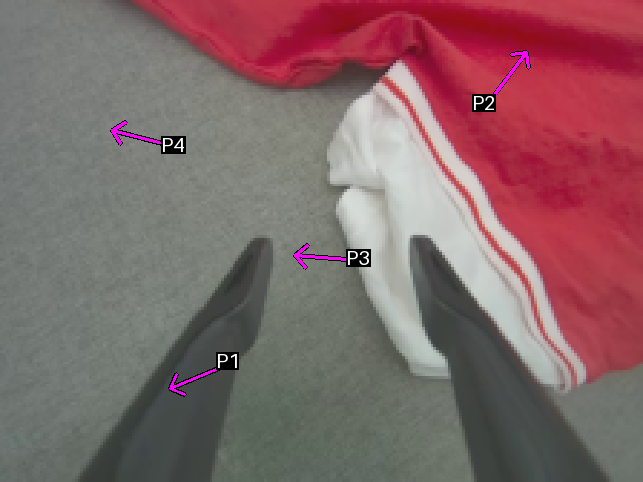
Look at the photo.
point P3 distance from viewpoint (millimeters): 153
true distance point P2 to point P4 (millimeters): 214
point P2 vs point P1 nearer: point P1
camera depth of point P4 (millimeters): 165
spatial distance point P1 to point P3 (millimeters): 92
